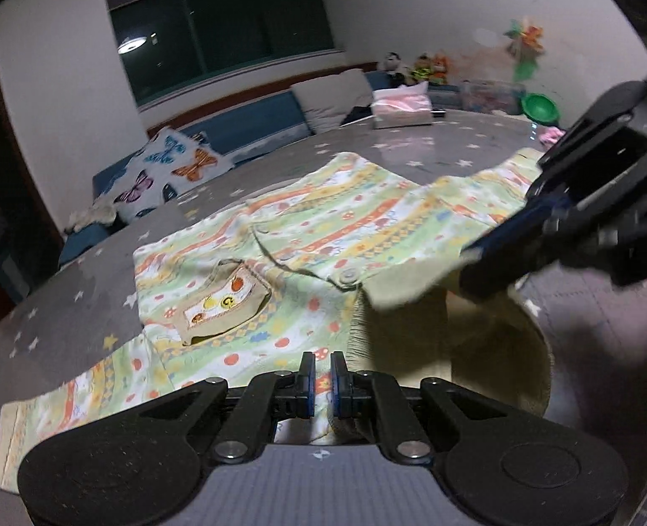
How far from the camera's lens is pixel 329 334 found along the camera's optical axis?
19.5cm

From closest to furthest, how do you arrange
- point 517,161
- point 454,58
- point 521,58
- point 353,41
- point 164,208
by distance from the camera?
point 517,161 → point 164,208 → point 521,58 → point 454,58 → point 353,41

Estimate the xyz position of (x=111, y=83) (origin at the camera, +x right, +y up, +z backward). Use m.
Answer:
(-1.270, 1.118, -1.330)

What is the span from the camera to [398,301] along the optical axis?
127 mm

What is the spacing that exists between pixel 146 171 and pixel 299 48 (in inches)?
84.75

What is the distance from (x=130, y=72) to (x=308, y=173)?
252.2 centimetres

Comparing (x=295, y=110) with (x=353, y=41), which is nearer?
(x=295, y=110)

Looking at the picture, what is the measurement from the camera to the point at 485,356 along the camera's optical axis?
138mm

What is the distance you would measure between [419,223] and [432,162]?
0.173 m

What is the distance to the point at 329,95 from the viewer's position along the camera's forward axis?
1.917 meters

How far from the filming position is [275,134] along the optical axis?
1919 mm

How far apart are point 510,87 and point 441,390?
2162 millimetres

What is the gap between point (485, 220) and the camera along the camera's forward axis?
239mm

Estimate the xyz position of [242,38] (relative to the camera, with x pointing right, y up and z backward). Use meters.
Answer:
(-0.724, 2.062, -2.247)

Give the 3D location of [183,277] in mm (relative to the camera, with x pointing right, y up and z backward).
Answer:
(-140, -13, -292)

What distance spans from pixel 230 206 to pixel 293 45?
294.4 cm

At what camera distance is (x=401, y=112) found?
57.0cm

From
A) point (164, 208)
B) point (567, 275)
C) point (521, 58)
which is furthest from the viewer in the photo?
point (521, 58)

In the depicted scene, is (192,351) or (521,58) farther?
(521,58)

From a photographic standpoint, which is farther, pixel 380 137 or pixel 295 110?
pixel 295 110

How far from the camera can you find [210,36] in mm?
2081

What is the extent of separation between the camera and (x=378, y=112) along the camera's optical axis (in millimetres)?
585

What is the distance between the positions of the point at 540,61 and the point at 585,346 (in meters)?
2.150
